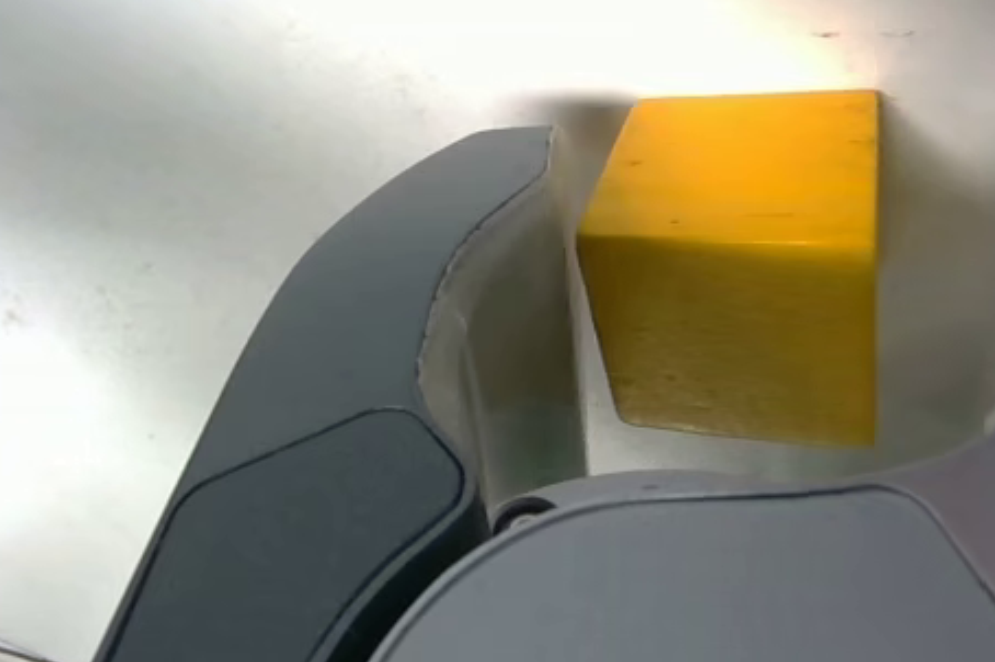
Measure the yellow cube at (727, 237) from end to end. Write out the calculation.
Actual span ≈ 5.4 cm
Edge pixels: (726, 434), (729, 96)
Span in the image = √((729 - 726)² + (434 - 96)²) = 338 px
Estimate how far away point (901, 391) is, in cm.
17.1
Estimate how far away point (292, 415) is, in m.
0.077
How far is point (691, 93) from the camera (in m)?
0.146
